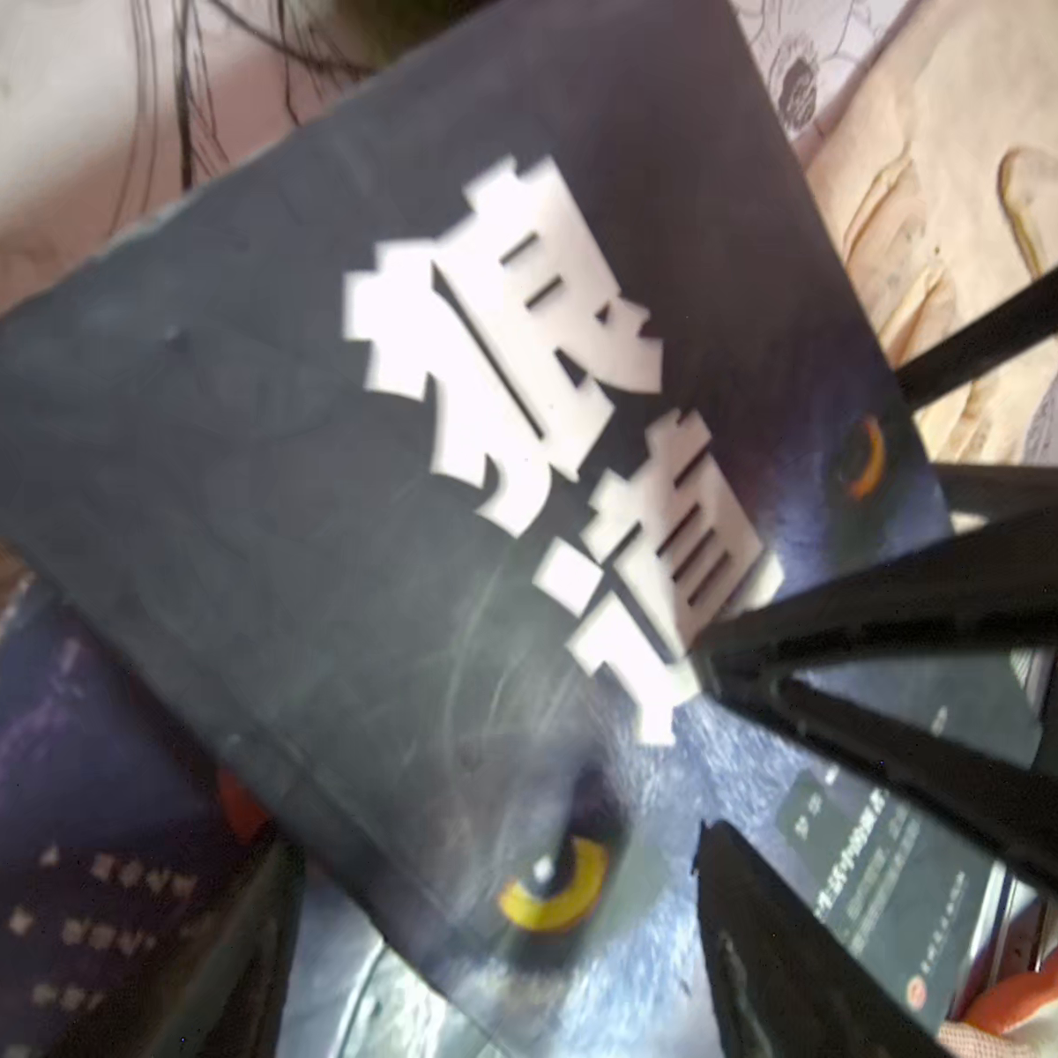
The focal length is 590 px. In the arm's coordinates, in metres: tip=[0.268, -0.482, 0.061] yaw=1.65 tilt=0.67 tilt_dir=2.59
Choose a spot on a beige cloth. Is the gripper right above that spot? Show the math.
Beige cloth: at (1022, 122)
Where the gripper would land: (504, 853)
Error right in the image ≈ 0.233 m
Error up in the image ≈ 0.198 m
Image right, in the arm's axes = (cos(yaw), sin(yaw)) = (cos(1.65), sin(1.65)) = (-0.079, 0.997)
Image up, in the arm's axes = (-sin(yaw), cos(yaw)) = (-0.997, -0.079)
Move = error right × image right + error up × image up = 0.233 × (-0.079, 0.997) + 0.198 × (-0.997, -0.079) = (-0.216, 0.217) m
Target = tip + move = (0.268, -0.482) + (-0.216, 0.217) = (0.052, -0.265) m
Distance to move = √((-0.216)² + 0.217²) = 0.306 m
Lined up (within 0.02 m)? 0.306 ≥ 0.02, so no
